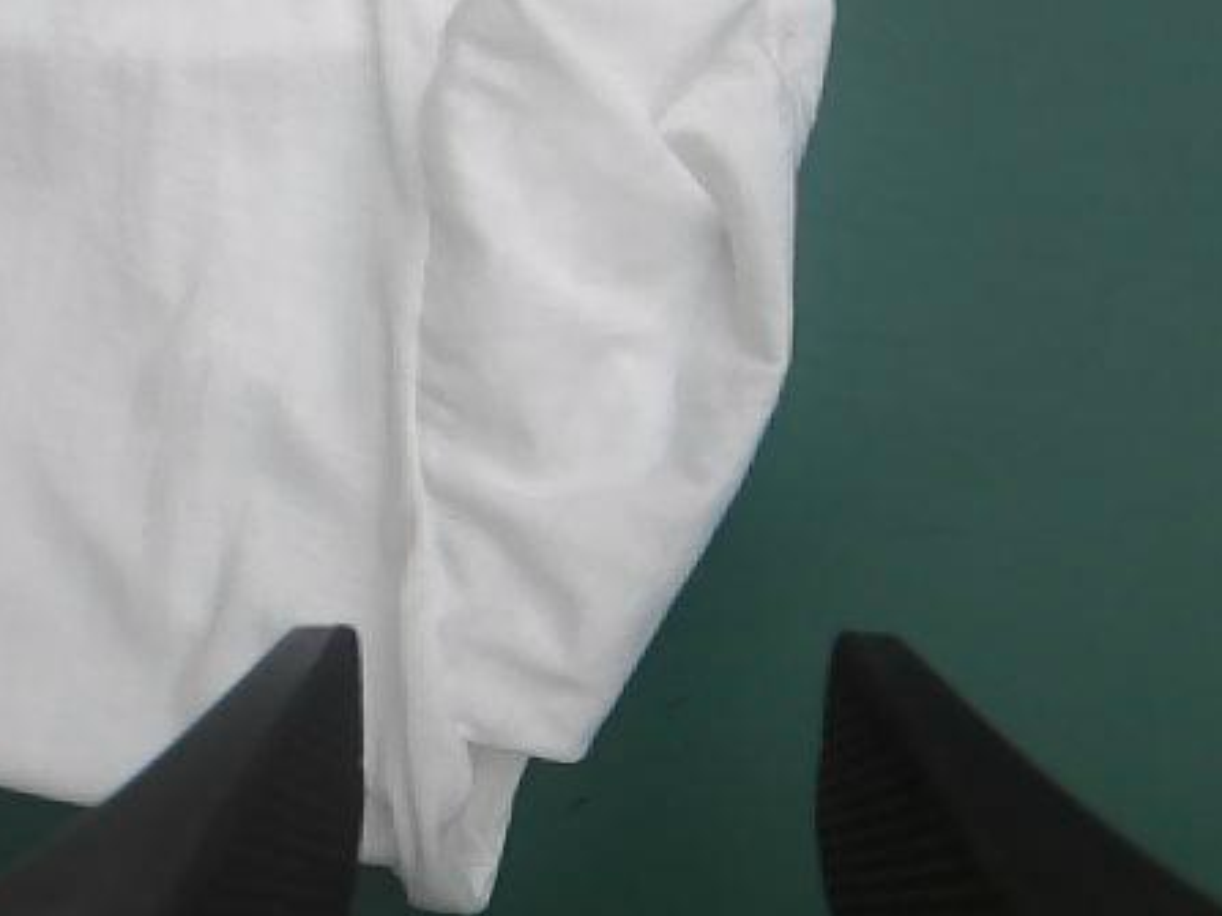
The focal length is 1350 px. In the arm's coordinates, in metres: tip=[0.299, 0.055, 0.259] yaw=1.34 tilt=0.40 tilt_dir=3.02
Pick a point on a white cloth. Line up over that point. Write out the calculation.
White cloth: pixel (247, 187)
Going straight down, the gripper lands at: (612, 556)
Offset right in the image ~ -0.084 m
Offset up in the image ~ 0.079 m
Image right, in the arm's axes = (cos(yaw), sin(yaw)) = (cos(1.34), sin(1.34)) = (0.229, 0.973)
Image up, in the arm's axes = (-sin(yaw), cos(yaw)) = (-0.973, 0.229)
Move = offset right * image right + offset up * image up = -0.084 * (0.229, 0.973) + 0.079 * (-0.973, 0.229) = (-0.096, -0.064) m
New position = tip + move = (0.299, 0.055) + (-0.096, -0.064) = (0.203, -0.009) m
Distance to move = sqrt((-0.096)**2 + (-0.064)**2) = 0.115 m
Lined up before the move (within 0.02 m)? 0.115 >= 0.02, so no
